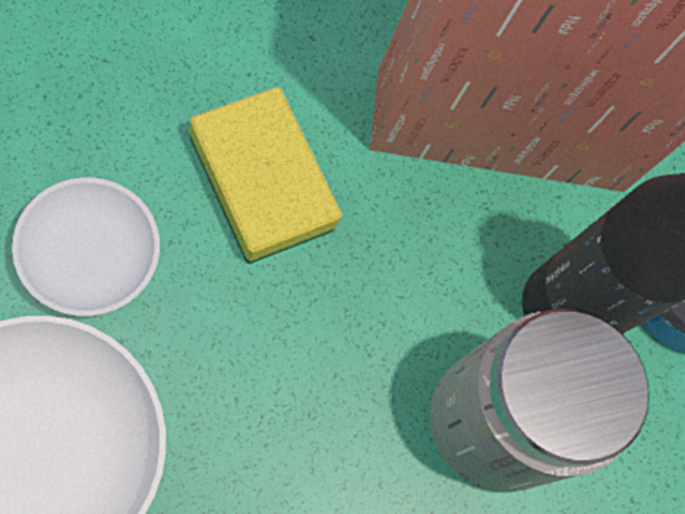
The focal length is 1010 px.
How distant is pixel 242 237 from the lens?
590mm

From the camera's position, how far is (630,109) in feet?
1.86

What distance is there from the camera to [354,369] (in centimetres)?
59.9

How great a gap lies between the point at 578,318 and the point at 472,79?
0.14m

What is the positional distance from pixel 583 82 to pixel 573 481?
0.756 ft

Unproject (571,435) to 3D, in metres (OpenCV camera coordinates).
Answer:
(0.108, 0.084, 0.486)

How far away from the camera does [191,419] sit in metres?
0.57

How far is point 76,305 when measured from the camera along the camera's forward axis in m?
0.57

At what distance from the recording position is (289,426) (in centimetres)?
58.1

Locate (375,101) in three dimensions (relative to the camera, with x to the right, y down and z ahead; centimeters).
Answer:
(2.1, -10.0, 65.4)

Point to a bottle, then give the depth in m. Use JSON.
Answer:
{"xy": [678, 230], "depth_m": 0.475}

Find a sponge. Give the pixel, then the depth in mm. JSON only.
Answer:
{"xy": [264, 174], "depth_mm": 599}

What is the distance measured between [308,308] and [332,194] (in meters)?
0.08

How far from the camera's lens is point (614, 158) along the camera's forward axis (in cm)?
62.4

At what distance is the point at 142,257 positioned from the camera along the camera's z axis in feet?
1.93

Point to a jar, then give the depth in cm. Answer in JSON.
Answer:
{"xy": [540, 401], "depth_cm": 48.9}
